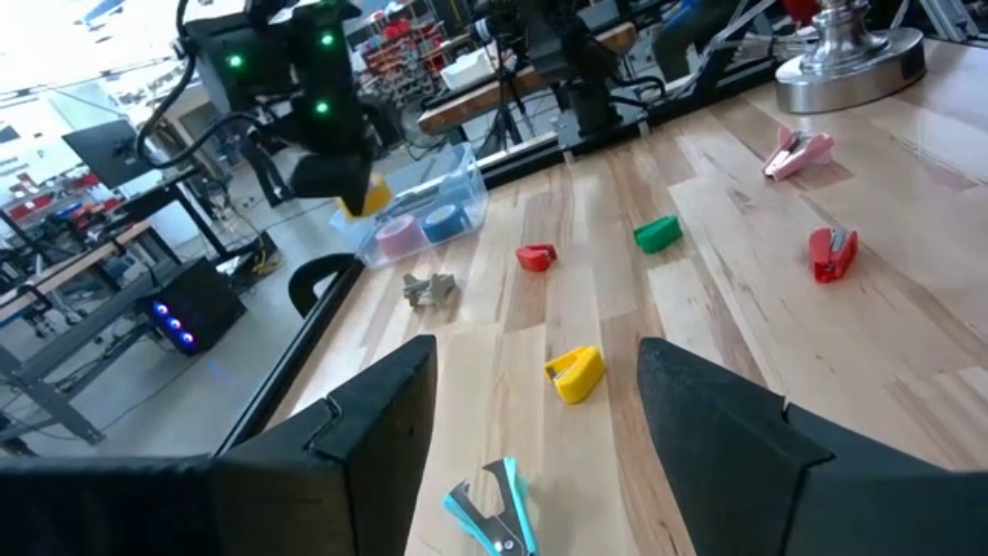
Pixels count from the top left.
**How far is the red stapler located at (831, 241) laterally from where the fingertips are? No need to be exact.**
8 in right.

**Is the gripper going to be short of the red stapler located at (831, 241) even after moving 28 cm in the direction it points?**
No.

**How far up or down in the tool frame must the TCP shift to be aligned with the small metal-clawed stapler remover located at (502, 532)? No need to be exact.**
6 in down.

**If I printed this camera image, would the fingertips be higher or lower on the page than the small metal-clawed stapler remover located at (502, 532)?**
Higher.

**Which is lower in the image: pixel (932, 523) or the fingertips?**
Pixel (932, 523).

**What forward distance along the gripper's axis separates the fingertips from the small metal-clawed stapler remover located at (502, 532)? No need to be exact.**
Approx. 4 in.

